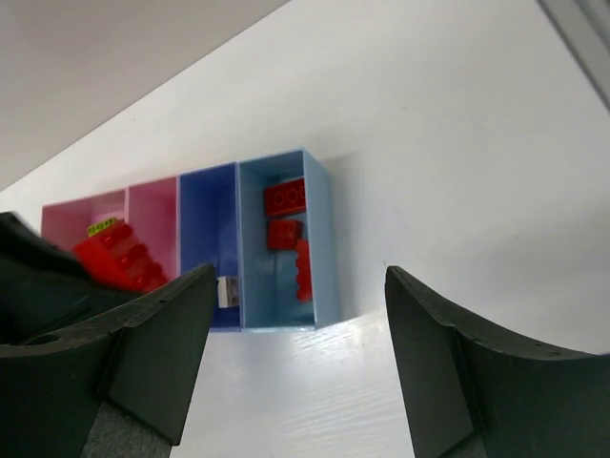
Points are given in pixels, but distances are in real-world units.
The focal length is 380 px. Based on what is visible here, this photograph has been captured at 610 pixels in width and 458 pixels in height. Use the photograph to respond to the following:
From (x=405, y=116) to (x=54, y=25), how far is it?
0.393 metres

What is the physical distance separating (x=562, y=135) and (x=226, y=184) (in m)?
0.347

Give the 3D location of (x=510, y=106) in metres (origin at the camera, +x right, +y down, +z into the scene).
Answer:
(0.190, -0.116, 0.358)

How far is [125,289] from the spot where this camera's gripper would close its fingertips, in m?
0.136

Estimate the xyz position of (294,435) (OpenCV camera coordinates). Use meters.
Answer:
(-0.019, 0.217, 0.385)

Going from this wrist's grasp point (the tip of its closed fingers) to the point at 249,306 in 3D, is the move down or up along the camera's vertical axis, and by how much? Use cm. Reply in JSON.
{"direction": "down", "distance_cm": 5.8}

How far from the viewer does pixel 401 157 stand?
0.390 metres

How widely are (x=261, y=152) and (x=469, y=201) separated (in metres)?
0.243

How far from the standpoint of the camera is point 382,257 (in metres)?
0.381

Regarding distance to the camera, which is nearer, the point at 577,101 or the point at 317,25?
the point at 577,101

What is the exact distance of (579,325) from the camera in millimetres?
310

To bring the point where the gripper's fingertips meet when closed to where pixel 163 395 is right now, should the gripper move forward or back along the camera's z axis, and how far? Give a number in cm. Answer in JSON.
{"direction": "back", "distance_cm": 4.8}

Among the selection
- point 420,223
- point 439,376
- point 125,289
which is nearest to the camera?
point 439,376

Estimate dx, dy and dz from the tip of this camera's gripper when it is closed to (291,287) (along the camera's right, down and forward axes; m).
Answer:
(-0.018, 0.048, 0.259)

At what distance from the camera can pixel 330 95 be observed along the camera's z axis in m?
0.433

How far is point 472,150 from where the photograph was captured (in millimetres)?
365

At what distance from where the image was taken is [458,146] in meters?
0.370

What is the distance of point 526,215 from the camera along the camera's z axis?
0.338 meters

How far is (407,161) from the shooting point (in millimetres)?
387

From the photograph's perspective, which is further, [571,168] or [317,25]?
[317,25]

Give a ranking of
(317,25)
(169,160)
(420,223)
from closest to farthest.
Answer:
(420,223) → (317,25) → (169,160)

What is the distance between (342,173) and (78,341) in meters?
0.356

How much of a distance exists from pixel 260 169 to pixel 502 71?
261mm

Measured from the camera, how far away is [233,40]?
0.500m

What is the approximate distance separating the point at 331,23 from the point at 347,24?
2.1 cm

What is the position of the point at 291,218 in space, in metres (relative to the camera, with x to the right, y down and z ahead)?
(-0.025, -0.008, 0.416)

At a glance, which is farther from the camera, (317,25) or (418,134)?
(317,25)
